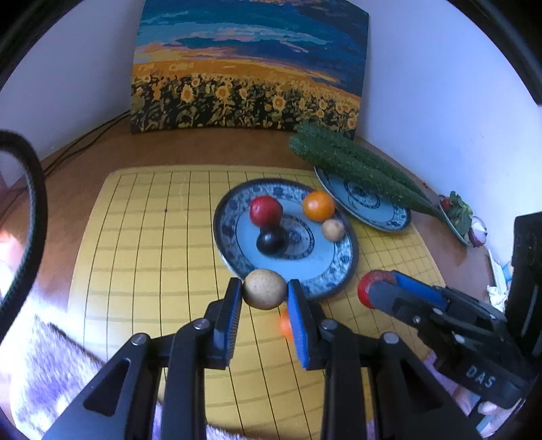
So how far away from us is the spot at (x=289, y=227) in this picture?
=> Approximately 21.7 cm.
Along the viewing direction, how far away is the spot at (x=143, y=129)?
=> Approximately 29.3 cm.
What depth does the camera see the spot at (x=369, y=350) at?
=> Approximately 6.6 cm.
